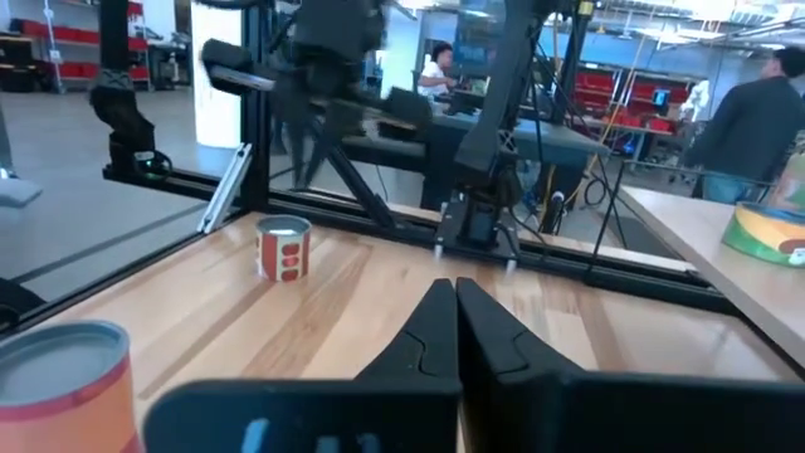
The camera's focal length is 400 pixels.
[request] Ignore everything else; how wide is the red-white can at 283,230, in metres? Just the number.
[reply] 0.056
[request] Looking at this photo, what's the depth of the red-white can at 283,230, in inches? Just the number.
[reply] 18.8
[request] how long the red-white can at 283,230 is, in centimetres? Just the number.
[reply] 8.1
